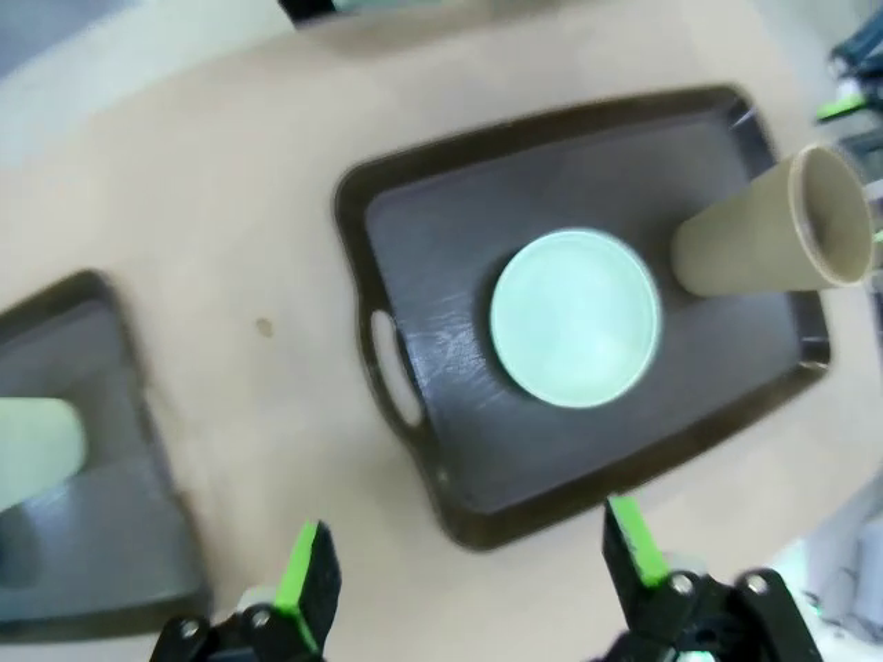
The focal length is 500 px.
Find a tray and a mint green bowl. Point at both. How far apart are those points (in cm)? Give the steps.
Tray: at (433, 217), depth ≈ 36.3 cm
Mint green bowl: at (574, 304), depth ≈ 37.0 cm
Difference across the image ≈ 12.4 cm
Depth difference = 37.0 − 36.3 = 0.7 cm
Straight-line distance = √(difference across the image² + depth difference²) = √(12.4² + 0.7²) = 12.4 cm
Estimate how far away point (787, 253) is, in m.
0.247
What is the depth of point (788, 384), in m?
0.428
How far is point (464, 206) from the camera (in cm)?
36.8
